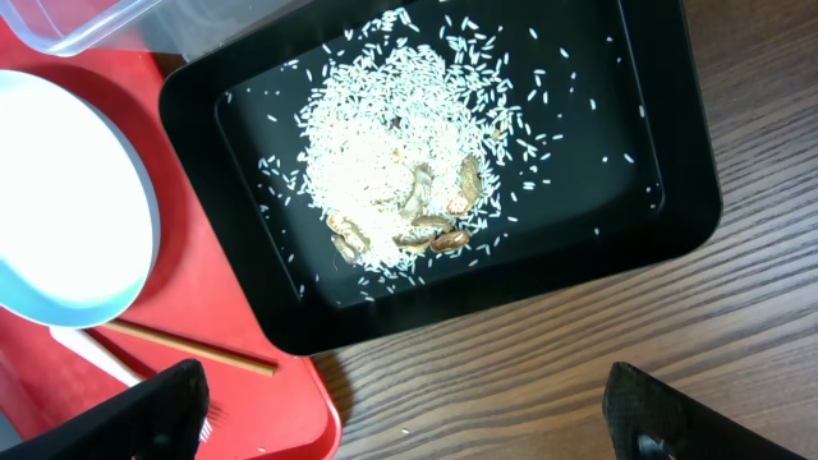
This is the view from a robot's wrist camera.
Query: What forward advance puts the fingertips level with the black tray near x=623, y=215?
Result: 16.0 cm.
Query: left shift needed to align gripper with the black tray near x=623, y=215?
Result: No.
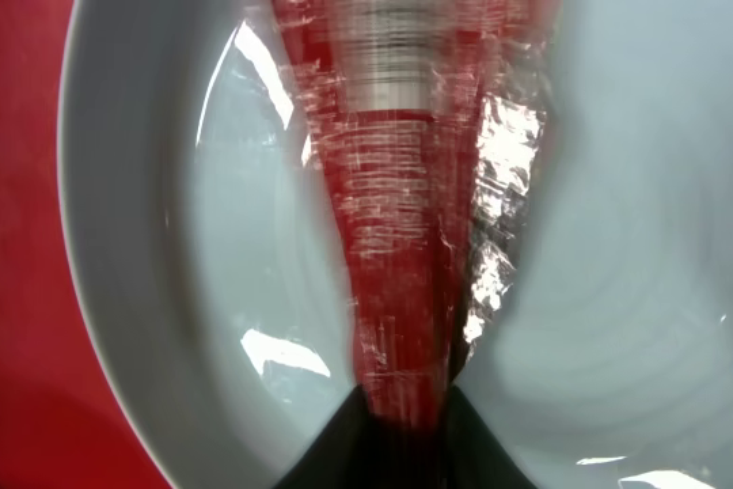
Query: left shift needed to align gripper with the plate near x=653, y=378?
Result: No.
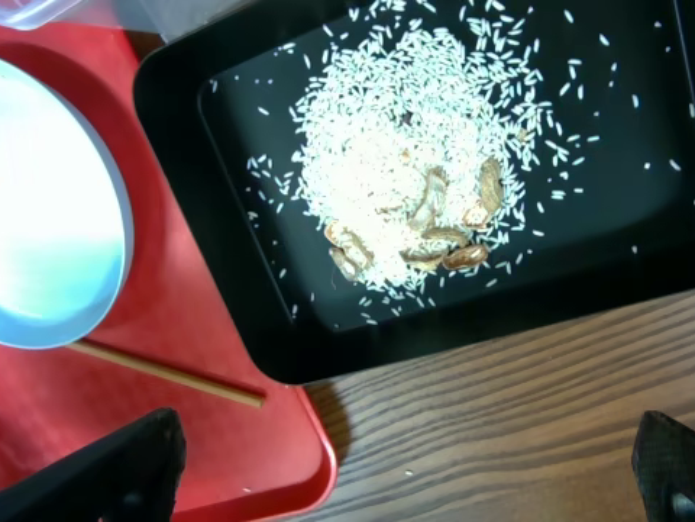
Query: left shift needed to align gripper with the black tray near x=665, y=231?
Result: No.
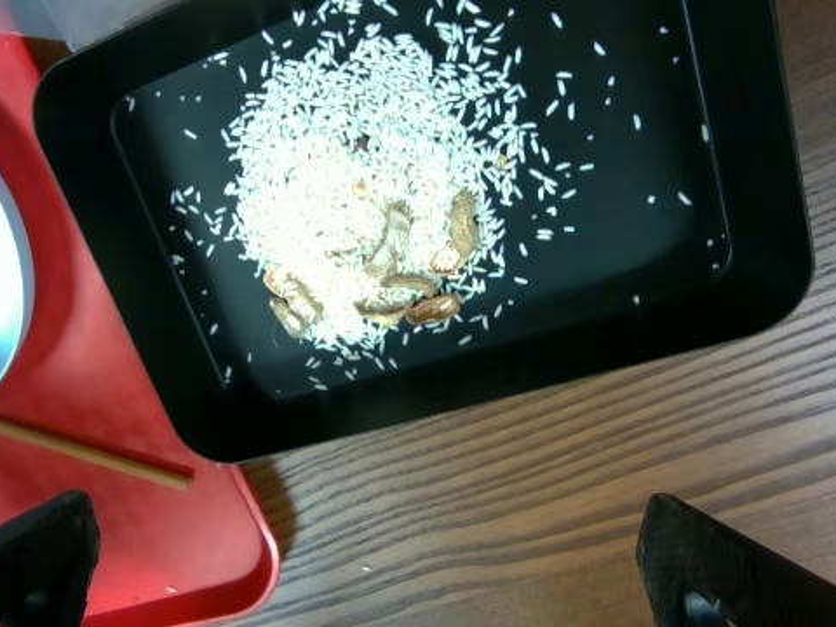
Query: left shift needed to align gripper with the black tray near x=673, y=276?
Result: No.
